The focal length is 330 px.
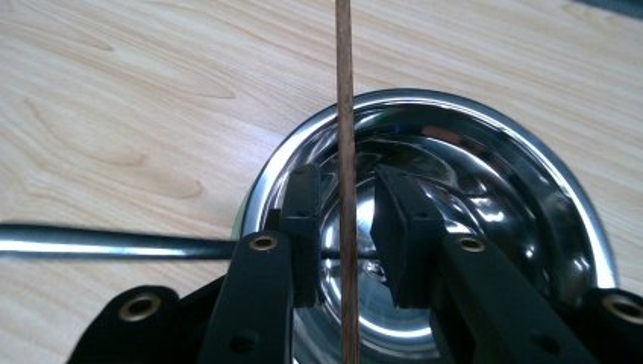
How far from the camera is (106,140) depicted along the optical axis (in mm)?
203

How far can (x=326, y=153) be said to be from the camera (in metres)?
0.151

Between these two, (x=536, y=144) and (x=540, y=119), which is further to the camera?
(x=540, y=119)

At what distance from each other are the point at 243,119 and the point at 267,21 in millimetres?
82

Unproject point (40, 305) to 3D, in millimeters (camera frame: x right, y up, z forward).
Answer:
(-143, -63, 167)

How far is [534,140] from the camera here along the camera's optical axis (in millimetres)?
140

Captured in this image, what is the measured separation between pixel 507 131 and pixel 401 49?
11.2 centimetres

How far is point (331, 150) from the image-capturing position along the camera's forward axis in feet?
0.498

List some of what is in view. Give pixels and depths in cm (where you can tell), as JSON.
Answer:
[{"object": "thin brown stick", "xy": [343, 91]}, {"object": "shiny steel bowl", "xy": [514, 188], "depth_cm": 14.6}, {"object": "long dark handle", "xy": [114, 244], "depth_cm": 17.8}]

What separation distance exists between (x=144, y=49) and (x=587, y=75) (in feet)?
0.985

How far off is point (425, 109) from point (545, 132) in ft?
0.339

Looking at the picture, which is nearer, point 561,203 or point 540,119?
point 561,203

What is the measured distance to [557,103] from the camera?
207 millimetres

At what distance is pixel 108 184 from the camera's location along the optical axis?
0.192m

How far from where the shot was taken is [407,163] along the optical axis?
16.5cm

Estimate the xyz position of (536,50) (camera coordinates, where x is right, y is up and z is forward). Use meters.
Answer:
(0.147, 0.090, 0.224)

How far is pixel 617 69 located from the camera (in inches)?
8.53

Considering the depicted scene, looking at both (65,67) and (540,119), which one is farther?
(65,67)
